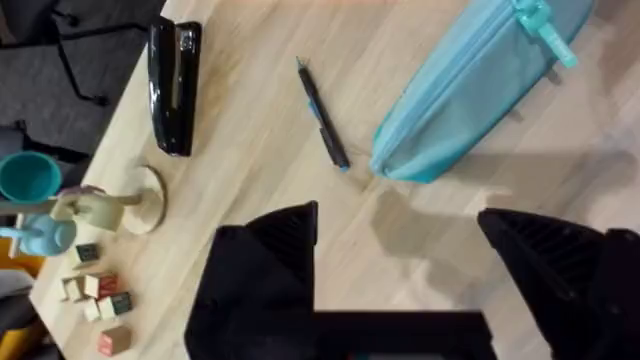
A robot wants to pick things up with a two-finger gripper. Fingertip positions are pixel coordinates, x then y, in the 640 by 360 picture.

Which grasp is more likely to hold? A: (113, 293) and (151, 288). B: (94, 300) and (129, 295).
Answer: B

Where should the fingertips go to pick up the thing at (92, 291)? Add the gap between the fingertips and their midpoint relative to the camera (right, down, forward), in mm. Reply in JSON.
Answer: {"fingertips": [[105, 264], [115, 321]], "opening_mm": 90, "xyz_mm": [-324, 171, 571]}

